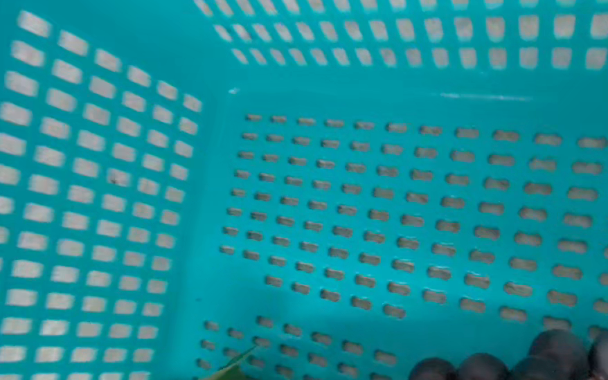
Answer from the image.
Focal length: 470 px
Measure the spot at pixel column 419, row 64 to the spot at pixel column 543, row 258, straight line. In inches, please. Estimated: 3.3 in.
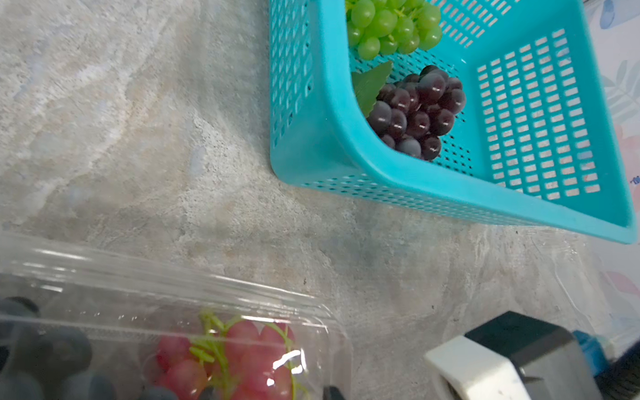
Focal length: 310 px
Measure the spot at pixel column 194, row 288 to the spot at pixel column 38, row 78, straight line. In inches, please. Estimated: 5.0 in.
